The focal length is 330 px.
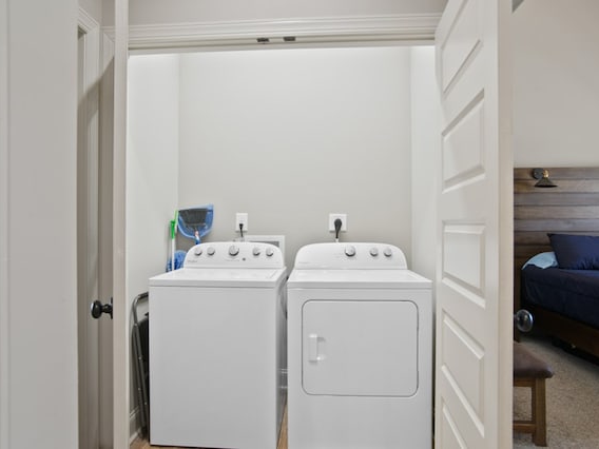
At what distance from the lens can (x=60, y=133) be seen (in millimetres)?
354

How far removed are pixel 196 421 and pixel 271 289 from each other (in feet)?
2.59

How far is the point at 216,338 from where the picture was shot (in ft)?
5.63

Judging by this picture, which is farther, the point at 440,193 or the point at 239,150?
the point at 239,150

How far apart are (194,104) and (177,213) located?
0.85 m

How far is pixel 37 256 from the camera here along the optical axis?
32 cm

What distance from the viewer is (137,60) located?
77.9 inches

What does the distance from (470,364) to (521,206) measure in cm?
327

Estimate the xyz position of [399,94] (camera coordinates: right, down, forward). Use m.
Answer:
(0.73, -0.96, 2.47)

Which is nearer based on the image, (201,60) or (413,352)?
(413,352)

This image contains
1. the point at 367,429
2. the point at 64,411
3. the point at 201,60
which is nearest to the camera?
the point at 64,411

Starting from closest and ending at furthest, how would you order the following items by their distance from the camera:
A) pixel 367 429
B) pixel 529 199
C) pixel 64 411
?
1. pixel 64 411
2. pixel 367 429
3. pixel 529 199

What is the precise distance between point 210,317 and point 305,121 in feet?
5.18

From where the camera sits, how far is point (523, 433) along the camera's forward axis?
1.85 metres

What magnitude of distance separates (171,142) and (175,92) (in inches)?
15.7

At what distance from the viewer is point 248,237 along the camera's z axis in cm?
251

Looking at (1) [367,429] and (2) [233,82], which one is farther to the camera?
(2) [233,82]

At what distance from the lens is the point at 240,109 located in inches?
100

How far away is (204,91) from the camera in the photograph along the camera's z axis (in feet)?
8.37

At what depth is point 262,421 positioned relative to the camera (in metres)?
1.69

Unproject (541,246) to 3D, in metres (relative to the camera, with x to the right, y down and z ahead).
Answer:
(2.58, 0.23, 3.63)

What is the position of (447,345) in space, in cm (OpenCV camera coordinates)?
(55, 45, 126)

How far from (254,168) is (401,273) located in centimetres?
131
